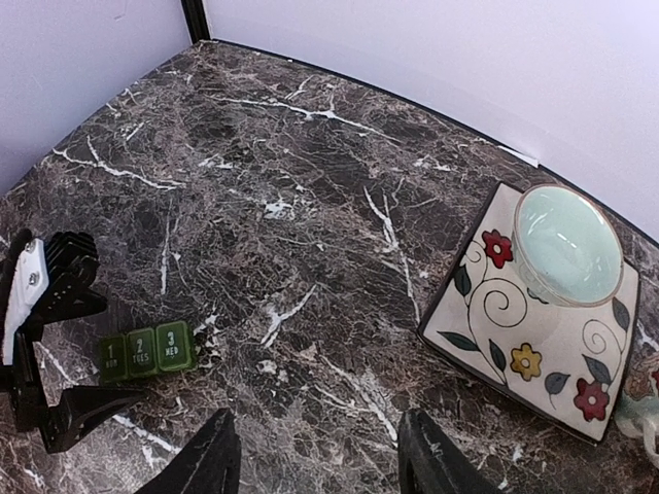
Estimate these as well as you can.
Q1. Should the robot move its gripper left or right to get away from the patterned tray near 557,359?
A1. Left.

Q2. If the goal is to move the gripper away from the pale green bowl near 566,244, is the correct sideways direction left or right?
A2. Left.

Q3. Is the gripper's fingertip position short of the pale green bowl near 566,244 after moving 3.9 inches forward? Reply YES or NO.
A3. YES.

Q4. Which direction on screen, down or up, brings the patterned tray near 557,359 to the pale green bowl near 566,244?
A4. Up.

